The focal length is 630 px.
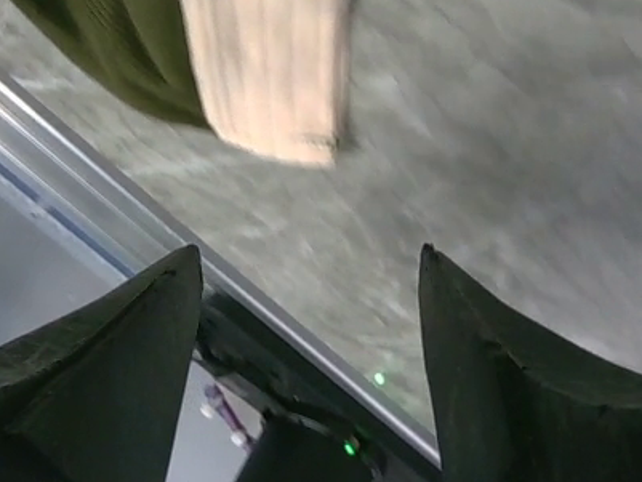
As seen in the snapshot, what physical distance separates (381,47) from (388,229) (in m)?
0.069

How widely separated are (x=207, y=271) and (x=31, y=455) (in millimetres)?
217

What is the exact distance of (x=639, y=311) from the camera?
0.600 ft

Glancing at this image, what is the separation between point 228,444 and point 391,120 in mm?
344

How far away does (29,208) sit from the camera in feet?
1.036

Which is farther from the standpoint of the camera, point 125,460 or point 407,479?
point 407,479

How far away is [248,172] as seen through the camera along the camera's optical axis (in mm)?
217

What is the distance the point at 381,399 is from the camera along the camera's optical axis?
30.3cm

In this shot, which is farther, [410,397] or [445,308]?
[410,397]

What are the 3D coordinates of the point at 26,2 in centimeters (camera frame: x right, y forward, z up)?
(-9.1, 18.8, 7.3)

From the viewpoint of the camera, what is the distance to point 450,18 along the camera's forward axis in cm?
13.9

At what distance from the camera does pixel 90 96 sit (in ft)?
0.739

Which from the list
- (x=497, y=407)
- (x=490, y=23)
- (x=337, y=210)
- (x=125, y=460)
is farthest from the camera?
(x=337, y=210)

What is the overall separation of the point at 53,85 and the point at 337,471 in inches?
8.23

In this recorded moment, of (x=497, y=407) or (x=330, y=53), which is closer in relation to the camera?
(x=497, y=407)

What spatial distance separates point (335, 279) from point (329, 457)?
0.105m

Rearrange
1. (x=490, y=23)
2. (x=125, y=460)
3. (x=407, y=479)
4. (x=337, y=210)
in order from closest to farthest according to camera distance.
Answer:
(x=125, y=460) → (x=490, y=23) → (x=337, y=210) → (x=407, y=479)

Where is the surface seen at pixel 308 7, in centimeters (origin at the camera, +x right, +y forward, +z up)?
(-0.3, 14.8, 5.7)

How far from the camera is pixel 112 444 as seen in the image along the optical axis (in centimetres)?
9.4

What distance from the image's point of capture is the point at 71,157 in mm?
261

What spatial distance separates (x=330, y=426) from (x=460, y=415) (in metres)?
0.218

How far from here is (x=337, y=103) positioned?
171 mm

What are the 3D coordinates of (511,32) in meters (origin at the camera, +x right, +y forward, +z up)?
(0.042, 0.135, 0.046)
